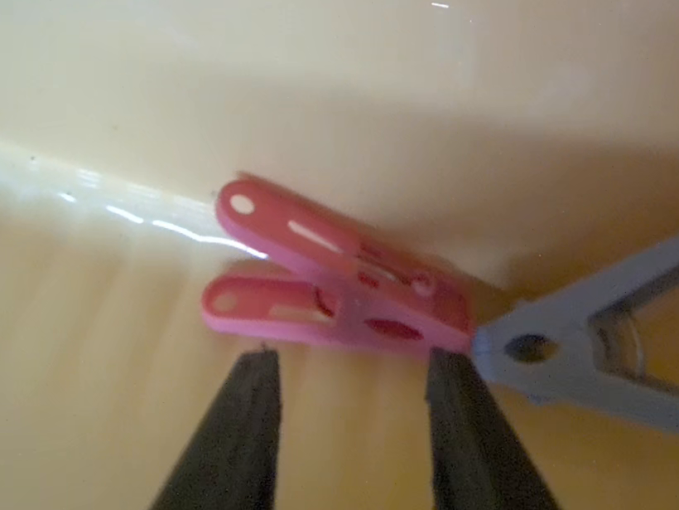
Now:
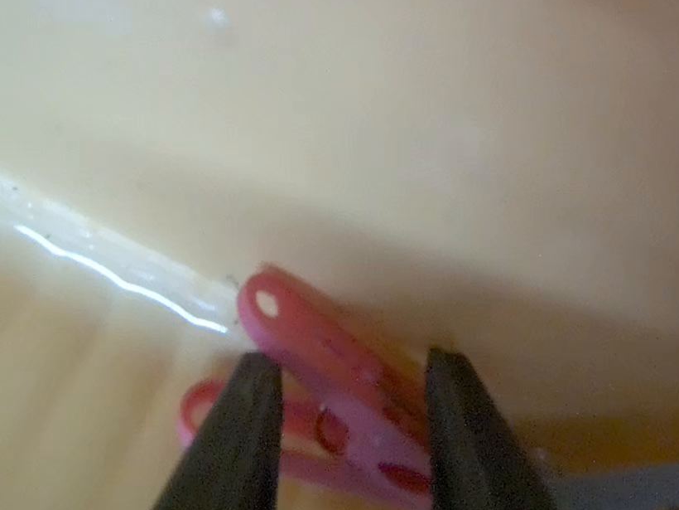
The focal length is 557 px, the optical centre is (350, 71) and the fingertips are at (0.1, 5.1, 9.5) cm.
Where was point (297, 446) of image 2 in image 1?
[301, 315]
